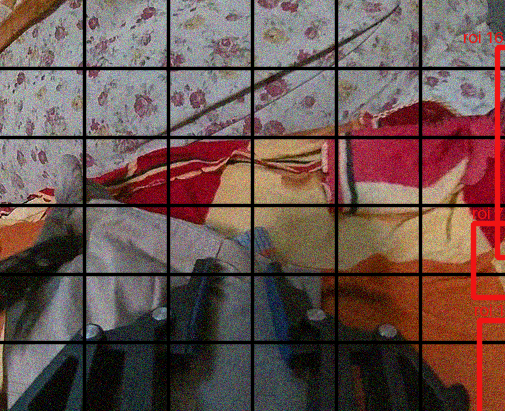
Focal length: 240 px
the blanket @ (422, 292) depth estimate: 116 mm
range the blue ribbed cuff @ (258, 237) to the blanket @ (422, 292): 114 mm
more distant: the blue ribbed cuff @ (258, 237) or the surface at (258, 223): The surface at (258, 223)
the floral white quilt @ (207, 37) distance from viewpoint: 225 mm
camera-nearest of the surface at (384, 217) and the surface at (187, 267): The surface at (187, 267)
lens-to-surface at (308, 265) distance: 147 mm
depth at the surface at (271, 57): 227 mm
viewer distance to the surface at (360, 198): 169 mm
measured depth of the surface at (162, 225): 137 mm
